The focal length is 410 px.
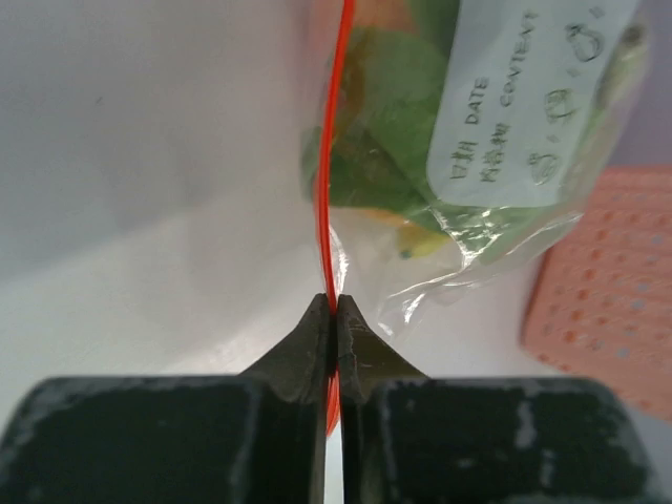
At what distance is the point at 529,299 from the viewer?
1.476ft

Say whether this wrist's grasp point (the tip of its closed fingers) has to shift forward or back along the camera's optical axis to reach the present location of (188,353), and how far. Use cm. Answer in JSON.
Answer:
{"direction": "forward", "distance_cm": 2.0}

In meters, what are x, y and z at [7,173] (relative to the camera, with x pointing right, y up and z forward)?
(-0.096, 0.023, 0.117)

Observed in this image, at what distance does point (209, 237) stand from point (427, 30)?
0.109 meters

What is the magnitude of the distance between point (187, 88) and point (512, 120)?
0.366ft

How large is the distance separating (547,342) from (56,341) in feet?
1.410

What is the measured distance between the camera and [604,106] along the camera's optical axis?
123mm

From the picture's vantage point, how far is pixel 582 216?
436 millimetres

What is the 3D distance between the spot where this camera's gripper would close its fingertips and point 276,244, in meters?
0.054

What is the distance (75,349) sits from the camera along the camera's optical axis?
0.138 m

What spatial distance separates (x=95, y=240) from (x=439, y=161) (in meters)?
0.114

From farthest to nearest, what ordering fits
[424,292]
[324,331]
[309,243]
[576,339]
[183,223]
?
[576,339] > [424,292] > [309,243] > [183,223] > [324,331]

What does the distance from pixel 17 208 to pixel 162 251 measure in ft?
0.150

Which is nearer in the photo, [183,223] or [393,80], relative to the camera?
[393,80]

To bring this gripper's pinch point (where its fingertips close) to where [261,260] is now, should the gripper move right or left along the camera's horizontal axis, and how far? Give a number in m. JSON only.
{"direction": "left", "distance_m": 0.033}

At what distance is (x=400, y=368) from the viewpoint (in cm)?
8.2

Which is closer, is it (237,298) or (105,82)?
(105,82)

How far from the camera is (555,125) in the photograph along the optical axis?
0.120 m

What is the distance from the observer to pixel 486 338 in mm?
385

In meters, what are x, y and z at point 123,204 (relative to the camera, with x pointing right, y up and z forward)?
(-0.074, 0.017, 0.140)

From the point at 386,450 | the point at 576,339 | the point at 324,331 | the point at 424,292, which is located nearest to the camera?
the point at 386,450

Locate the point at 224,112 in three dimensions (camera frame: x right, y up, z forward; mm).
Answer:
(-45, 55, 159)

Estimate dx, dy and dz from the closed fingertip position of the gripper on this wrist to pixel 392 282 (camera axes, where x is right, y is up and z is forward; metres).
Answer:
(0.035, 0.000, 0.106)

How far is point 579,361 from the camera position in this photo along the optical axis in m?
0.401

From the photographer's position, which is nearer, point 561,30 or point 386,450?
point 386,450

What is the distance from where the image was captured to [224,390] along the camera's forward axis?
34 mm

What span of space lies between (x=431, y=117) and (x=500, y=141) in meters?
0.022
